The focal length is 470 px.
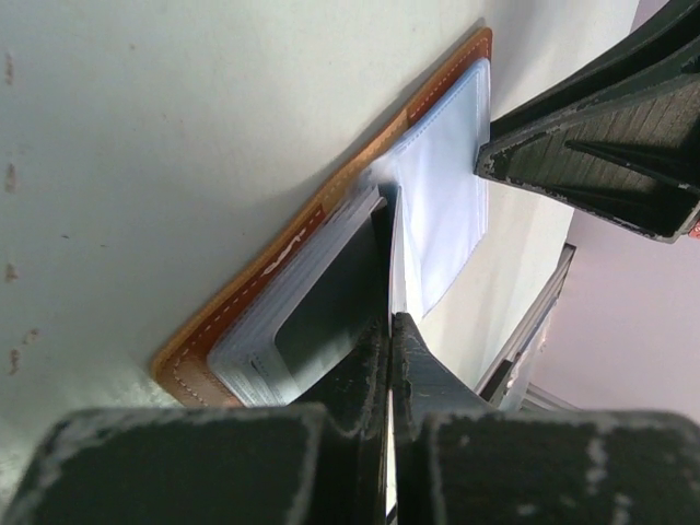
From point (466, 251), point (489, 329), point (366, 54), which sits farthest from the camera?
point (489, 329)

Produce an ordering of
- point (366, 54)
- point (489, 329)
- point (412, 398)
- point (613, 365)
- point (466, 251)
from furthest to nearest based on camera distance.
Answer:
point (613, 365) → point (489, 329) → point (466, 251) → point (366, 54) → point (412, 398)

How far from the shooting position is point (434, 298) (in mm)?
203

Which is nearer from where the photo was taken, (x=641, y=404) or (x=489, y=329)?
(x=489, y=329)

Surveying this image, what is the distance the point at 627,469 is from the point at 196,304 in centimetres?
9.7

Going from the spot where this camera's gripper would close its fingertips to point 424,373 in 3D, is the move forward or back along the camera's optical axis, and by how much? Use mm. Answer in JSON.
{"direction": "back", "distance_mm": 57}

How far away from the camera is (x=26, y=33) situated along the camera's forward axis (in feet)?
0.218

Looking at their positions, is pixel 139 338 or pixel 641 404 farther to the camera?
pixel 641 404

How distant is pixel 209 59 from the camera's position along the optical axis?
0.290 feet

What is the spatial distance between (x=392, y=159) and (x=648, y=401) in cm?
69.1

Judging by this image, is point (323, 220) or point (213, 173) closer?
point (213, 173)

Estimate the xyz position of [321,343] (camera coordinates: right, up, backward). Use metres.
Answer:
(-0.008, -0.023, -0.135)

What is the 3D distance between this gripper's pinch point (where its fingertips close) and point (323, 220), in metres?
0.040

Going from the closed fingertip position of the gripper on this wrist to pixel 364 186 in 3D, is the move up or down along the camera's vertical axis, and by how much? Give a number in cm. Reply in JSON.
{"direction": "up", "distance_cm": 4.1}

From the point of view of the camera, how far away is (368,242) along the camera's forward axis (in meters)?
0.142

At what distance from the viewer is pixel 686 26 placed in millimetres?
152

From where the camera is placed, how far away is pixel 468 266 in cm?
26.4

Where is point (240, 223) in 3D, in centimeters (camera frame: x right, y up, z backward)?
(-2.5, 0.9, -11.1)

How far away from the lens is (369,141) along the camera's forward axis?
138mm

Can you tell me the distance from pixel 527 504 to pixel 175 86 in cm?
8.4

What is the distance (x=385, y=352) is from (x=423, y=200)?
0.073 metres

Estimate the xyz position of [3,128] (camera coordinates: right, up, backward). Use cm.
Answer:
(-4.7, 1.8, -6.9)

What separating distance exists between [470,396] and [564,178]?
128mm

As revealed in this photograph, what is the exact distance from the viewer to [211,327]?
11.4 centimetres

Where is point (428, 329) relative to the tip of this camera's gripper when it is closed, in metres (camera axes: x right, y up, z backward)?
(0.029, -0.018, -0.100)

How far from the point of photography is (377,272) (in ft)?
0.505

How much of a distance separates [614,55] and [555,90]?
0.024 meters
